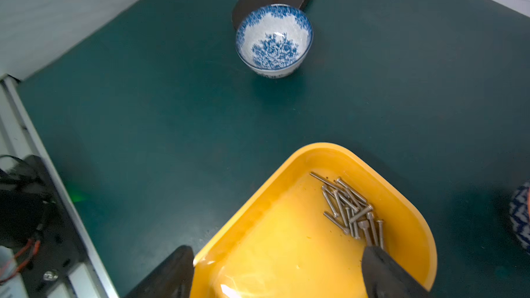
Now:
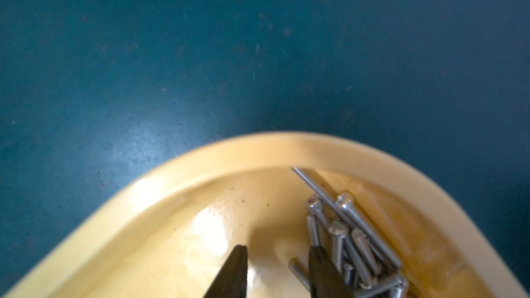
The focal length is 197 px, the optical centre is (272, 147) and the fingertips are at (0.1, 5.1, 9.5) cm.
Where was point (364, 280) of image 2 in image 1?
[354, 211]
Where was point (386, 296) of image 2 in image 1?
[366, 217]
